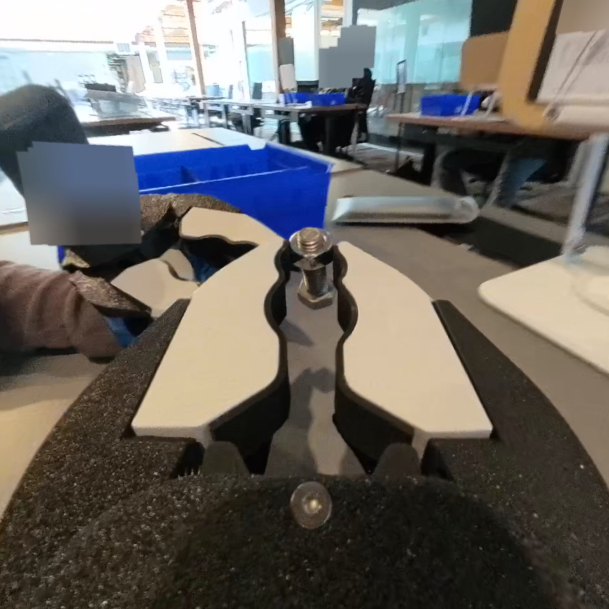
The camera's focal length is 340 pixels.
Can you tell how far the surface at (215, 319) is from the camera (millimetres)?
Maybe 88 millimetres.
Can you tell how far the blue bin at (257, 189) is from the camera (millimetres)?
Maybe 359 millimetres.
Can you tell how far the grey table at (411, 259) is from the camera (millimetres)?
Maybe 400 millimetres.
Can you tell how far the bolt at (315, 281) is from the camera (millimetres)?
Maybe 143 millimetres.
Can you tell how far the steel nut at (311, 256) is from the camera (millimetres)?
Maybe 126 millimetres.
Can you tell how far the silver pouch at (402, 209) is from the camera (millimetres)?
Maybe 495 millimetres.
